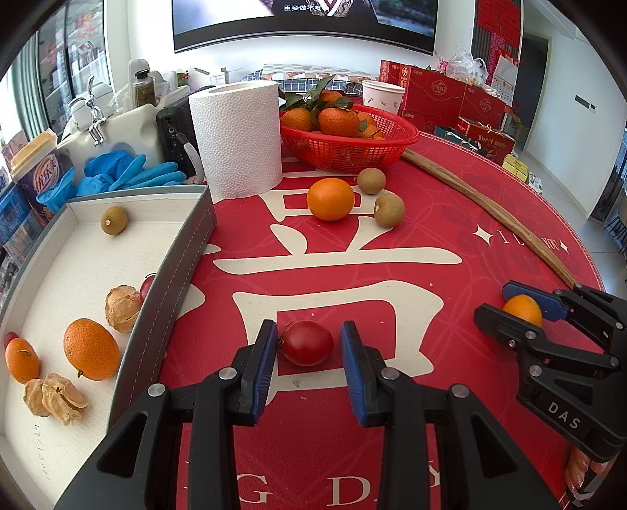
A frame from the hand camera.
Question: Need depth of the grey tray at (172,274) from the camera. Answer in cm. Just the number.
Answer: 12.1

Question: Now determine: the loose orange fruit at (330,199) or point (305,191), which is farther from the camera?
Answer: point (305,191)

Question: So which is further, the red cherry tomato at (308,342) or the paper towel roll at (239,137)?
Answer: paper towel roll

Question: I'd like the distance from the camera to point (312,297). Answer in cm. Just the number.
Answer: 14.3

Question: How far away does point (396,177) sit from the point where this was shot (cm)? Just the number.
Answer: 23.9

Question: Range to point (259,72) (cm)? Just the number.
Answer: 112.6

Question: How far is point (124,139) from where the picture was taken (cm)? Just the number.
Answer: 17.5

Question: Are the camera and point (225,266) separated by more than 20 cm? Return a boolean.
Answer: false

